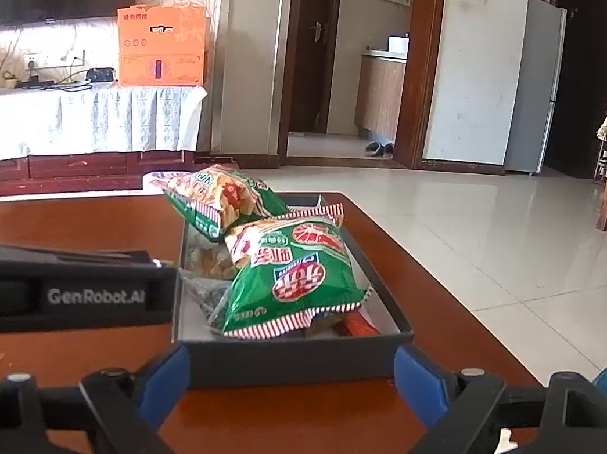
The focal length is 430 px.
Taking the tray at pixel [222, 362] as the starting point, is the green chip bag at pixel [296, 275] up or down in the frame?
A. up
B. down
A.
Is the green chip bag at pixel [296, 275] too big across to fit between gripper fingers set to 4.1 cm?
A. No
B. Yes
B.
